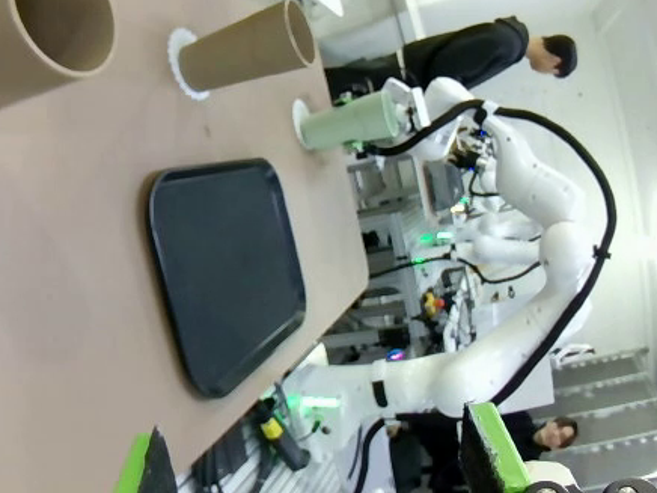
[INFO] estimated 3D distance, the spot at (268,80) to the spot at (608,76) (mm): 4447
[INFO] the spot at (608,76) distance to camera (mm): 4299
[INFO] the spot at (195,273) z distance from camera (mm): 608
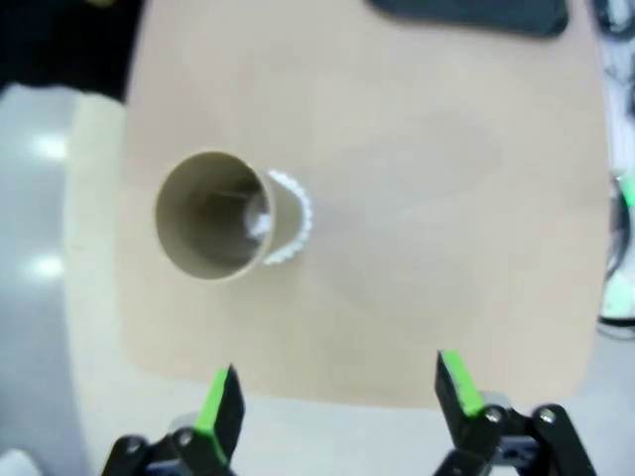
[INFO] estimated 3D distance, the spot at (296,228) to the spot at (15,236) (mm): 1771
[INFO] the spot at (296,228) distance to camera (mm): 329
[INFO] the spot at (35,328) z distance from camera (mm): 1350
